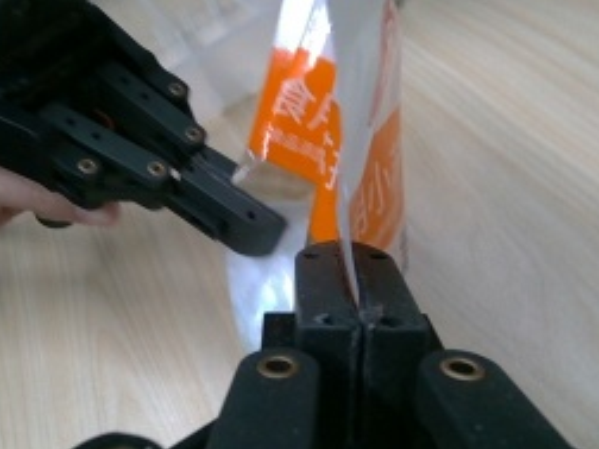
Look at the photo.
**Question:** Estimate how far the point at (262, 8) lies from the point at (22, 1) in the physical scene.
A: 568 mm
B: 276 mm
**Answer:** B: 276 mm

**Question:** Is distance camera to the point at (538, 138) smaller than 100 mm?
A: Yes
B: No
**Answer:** B: No

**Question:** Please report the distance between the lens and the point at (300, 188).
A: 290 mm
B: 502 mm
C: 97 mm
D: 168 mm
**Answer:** D: 168 mm

